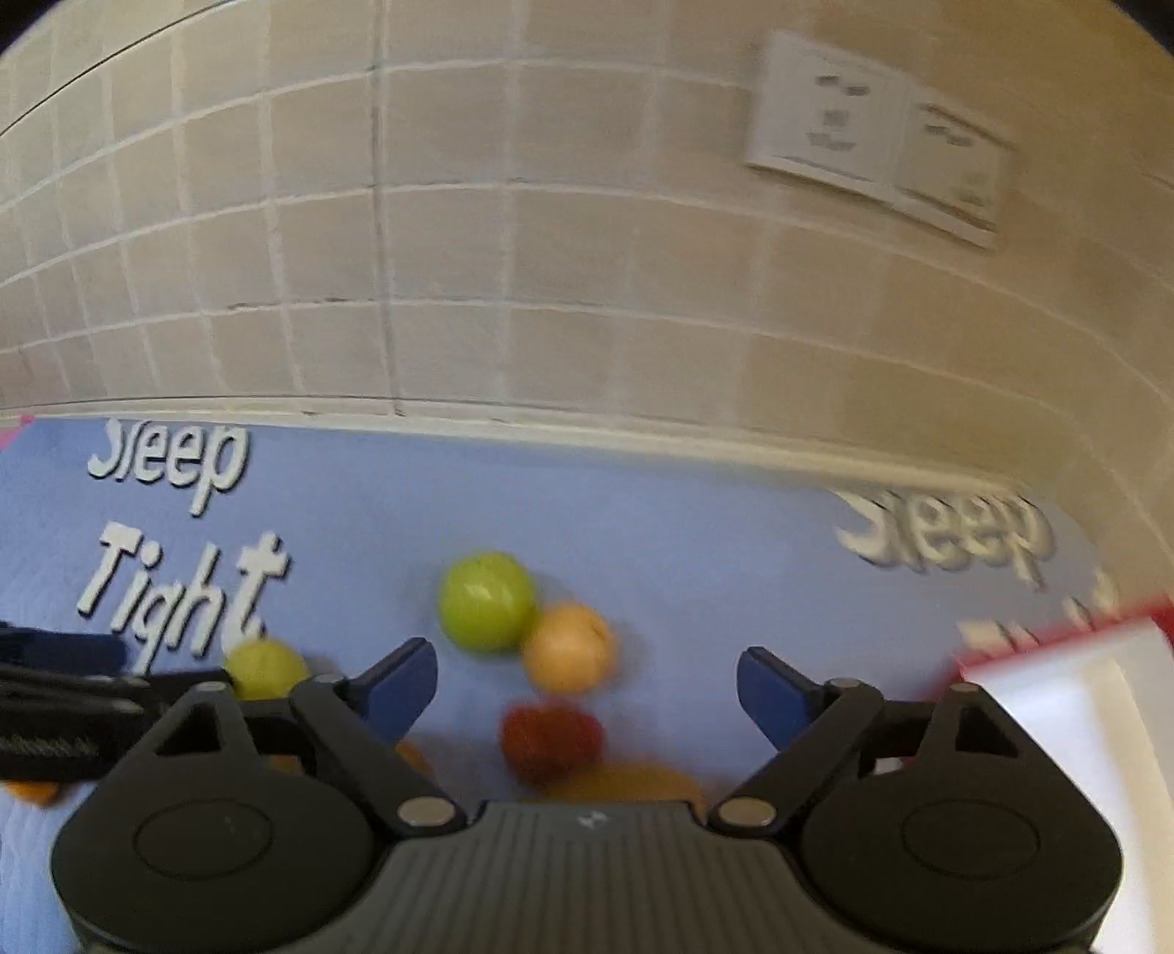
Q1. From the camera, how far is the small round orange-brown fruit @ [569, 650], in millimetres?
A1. approx. 233 mm

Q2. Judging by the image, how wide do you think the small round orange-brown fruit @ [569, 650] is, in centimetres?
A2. approx. 4.3 cm

